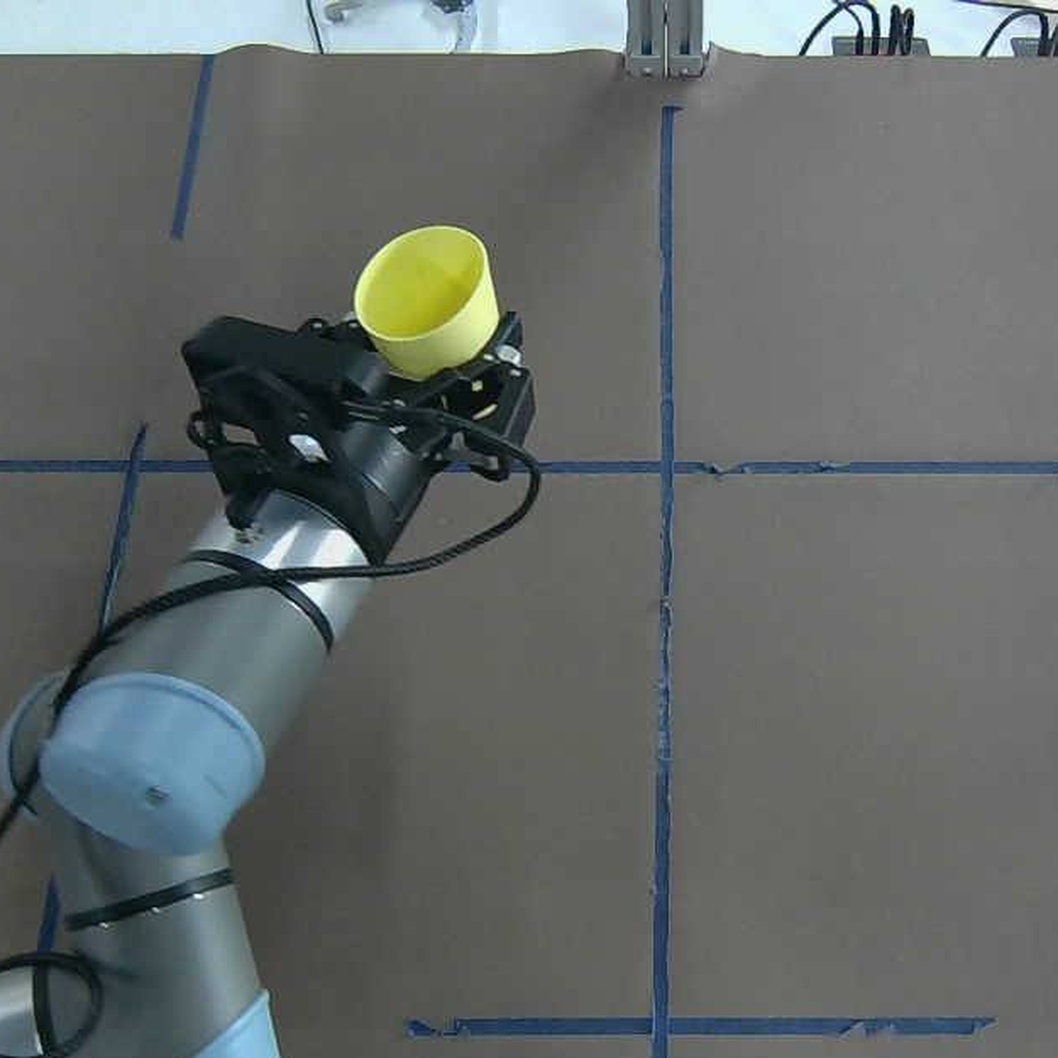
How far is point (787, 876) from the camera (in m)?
0.79
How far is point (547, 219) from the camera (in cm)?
98.0
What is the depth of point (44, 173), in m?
0.99
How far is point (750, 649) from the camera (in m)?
0.85
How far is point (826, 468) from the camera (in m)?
0.90
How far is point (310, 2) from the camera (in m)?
1.20
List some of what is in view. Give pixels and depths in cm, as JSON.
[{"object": "aluminium frame post", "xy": [664, 38], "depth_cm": 99.0}]
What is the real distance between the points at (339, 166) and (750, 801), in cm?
63.0
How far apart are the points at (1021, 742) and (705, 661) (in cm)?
22.8
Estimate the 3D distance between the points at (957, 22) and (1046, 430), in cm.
54.3
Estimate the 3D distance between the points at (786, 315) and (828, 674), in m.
0.30
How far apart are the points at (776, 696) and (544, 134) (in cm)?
53.3
